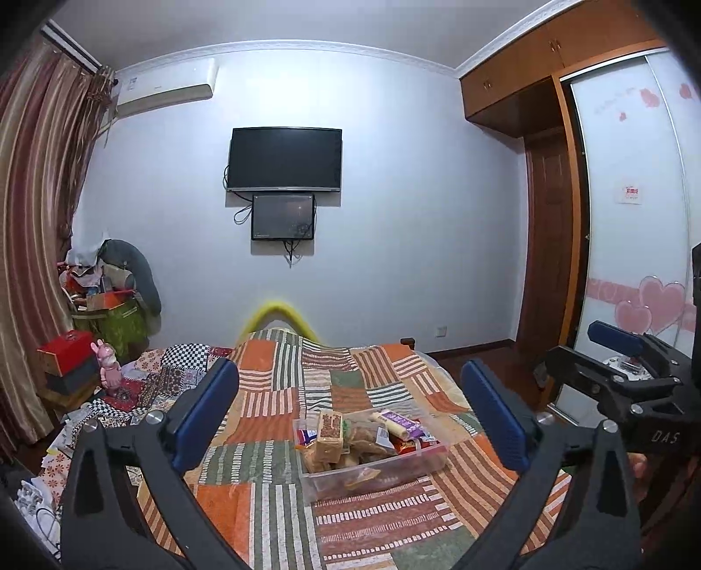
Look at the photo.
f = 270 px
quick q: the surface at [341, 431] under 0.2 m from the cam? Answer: no
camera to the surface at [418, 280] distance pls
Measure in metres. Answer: Its depth is about 1.949 m.
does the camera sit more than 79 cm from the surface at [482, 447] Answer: no
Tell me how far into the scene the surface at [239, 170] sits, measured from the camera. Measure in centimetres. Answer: Estimated at 147.6 cm.
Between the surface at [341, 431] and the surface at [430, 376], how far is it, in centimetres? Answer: 54.5 cm
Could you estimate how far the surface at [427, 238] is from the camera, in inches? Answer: Around 75.0 in.
